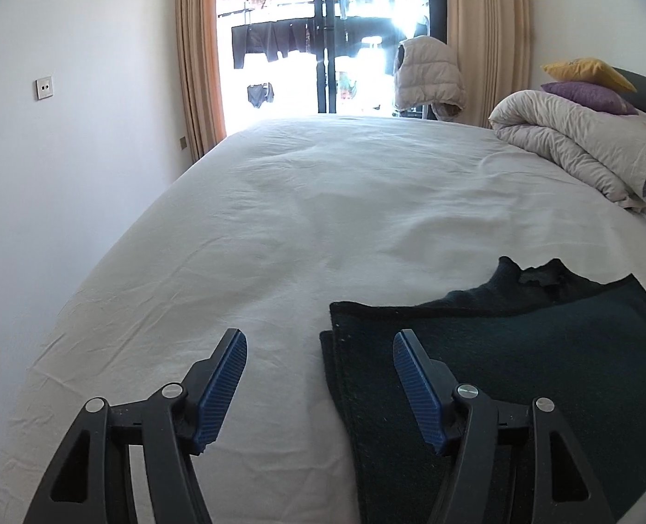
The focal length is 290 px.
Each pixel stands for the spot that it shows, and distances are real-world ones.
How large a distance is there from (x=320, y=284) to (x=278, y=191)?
0.735 feet

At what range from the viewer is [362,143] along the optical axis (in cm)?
71.0

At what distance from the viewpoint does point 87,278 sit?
25.3 cm

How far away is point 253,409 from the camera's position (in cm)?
16.3

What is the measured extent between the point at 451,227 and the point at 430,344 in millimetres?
218

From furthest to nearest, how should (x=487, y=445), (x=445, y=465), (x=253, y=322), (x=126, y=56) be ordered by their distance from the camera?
(x=126, y=56)
(x=253, y=322)
(x=445, y=465)
(x=487, y=445)

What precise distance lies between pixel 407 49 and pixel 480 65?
0.654 meters

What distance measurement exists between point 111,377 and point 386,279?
0.261 meters

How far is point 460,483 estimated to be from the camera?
0.042 m

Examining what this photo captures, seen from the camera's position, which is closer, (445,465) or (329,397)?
(445,465)

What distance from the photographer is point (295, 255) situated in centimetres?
29.6

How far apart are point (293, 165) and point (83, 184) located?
1.076m

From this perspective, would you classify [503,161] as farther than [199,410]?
Yes

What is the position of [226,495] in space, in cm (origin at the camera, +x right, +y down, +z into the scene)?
(-5.5, 13.4, 11.5)

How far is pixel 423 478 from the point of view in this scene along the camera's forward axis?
11.3 centimetres

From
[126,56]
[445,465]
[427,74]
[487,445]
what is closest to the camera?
[487,445]

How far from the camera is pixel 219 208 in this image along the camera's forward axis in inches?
15.02

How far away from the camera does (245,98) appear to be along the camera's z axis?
2963 mm

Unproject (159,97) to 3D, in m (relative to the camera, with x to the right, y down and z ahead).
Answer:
(-1.068, -1.079, 1.410)

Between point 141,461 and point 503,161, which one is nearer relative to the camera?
point 141,461

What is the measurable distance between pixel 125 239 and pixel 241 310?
0.739 feet

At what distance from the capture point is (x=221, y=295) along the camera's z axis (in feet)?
0.808

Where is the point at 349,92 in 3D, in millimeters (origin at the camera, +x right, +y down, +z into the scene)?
(304, -1954, 2867)
